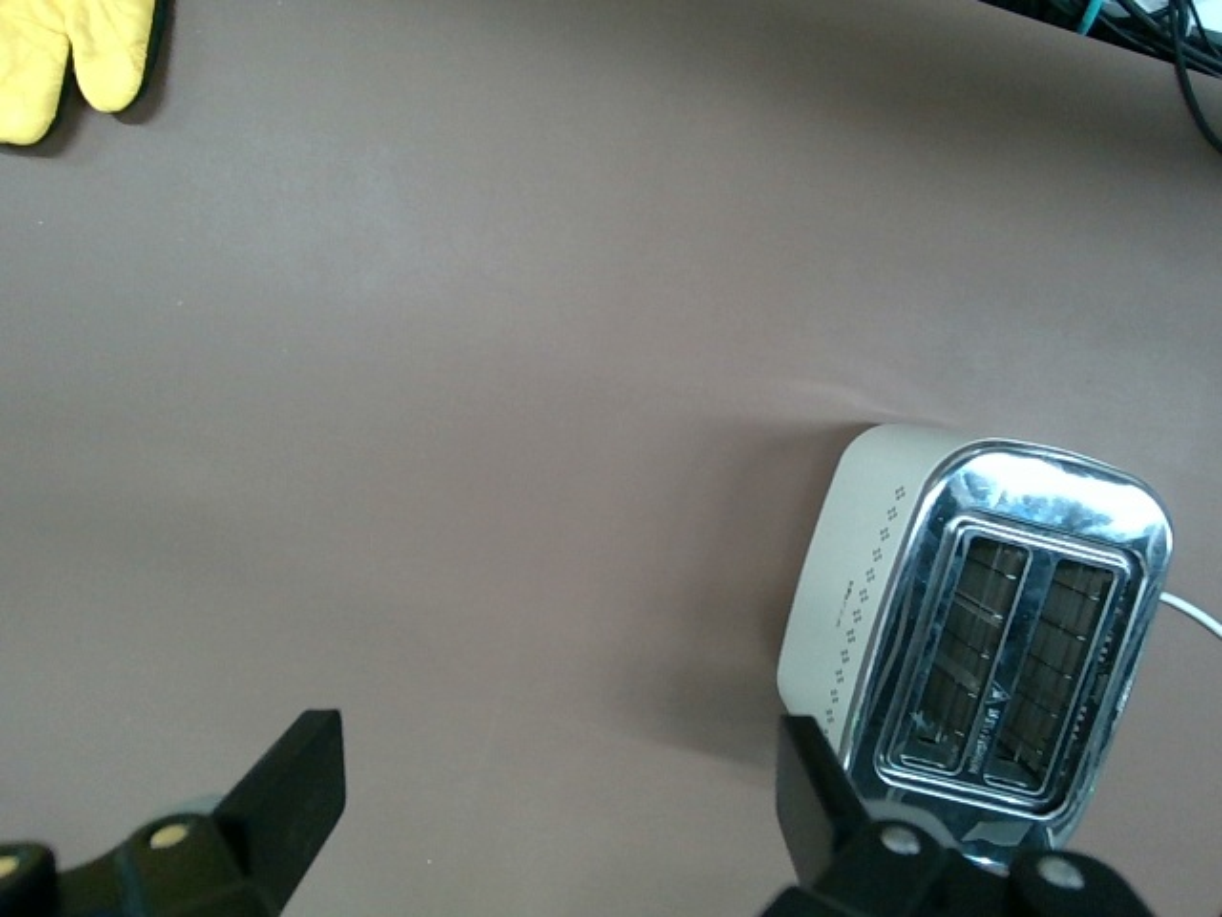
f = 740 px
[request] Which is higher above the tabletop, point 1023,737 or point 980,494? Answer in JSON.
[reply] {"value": "point 980,494"}
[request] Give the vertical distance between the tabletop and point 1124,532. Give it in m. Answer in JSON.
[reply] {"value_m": 0.181}
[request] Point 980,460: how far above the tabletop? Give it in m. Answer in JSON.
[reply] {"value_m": 0.177}
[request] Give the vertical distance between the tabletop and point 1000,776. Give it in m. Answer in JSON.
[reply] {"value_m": 0.171}
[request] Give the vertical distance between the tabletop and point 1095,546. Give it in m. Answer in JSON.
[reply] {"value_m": 0.182}
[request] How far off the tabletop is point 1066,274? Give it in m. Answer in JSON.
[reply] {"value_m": 0.000}
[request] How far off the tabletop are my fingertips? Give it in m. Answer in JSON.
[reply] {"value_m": 0.422}
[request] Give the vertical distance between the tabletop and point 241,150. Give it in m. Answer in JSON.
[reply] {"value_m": 0.000}
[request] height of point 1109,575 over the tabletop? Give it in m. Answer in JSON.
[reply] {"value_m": 0.178}
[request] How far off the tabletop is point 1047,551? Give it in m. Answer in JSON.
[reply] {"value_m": 0.182}
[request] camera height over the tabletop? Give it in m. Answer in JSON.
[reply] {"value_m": 0.579}
